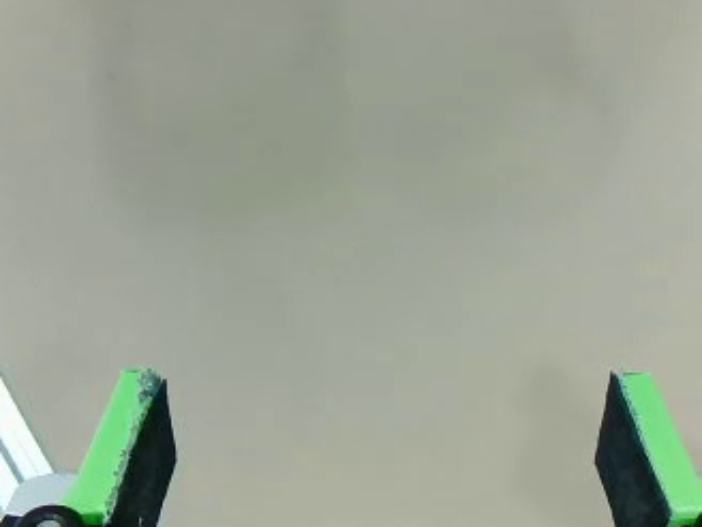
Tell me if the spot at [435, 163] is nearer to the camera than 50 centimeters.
Yes
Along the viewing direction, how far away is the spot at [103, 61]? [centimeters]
Around 36.3 centimeters
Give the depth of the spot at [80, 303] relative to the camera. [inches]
Around 13.8 inches
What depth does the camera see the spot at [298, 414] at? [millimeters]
Around 337 millimeters
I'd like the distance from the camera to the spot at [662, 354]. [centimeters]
Around 32.5 centimeters
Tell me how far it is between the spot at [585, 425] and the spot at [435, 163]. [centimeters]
Around 13.4 centimeters
